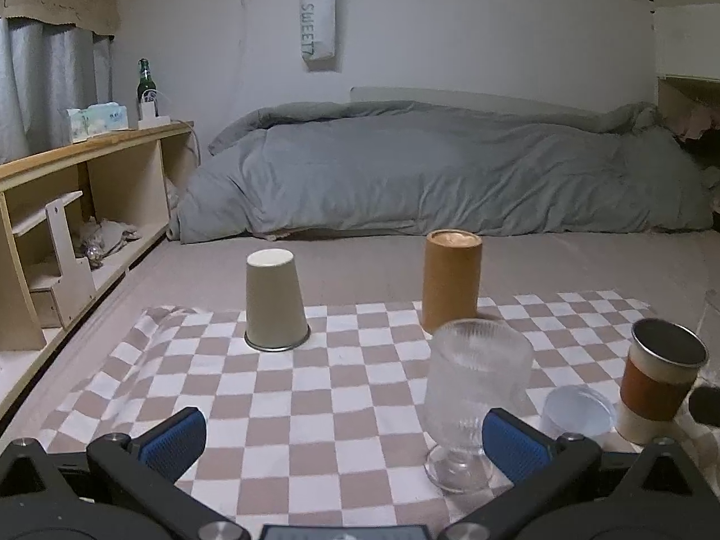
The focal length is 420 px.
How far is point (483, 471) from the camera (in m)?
0.323
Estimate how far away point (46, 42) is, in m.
0.800
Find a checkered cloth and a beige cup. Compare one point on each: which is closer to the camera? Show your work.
Checkered cloth: at (315, 434), depth ≈ 37.3 cm
Beige cup: at (274, 307), depth ≈ 48.7 cm
Depths: 37.3 < 48.7
Closer to the camera: checkered cloth
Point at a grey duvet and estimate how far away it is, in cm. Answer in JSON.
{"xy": [371, 166], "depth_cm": 111.4}
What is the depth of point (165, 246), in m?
1.047
